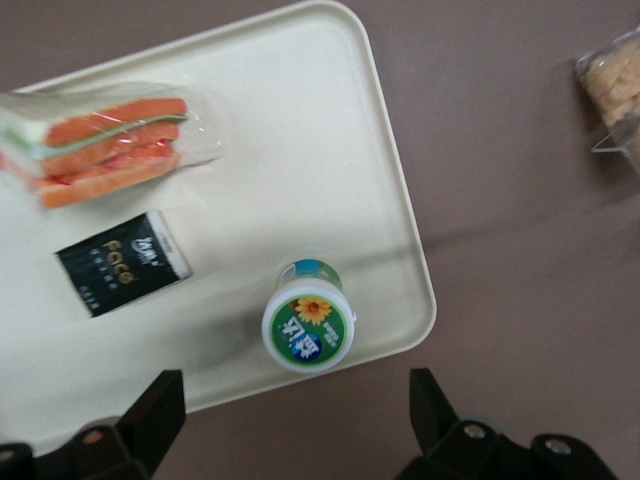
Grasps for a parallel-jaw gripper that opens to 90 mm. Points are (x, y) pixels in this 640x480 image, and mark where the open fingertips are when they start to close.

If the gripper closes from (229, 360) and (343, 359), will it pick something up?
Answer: No

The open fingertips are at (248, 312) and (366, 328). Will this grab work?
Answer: Yes

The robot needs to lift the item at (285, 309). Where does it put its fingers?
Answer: [[250, 311], [367, 312]]

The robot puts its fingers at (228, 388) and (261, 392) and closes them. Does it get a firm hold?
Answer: No

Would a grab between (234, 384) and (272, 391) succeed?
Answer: No

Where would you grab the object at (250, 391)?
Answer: [[239, 376], [249, 404]]

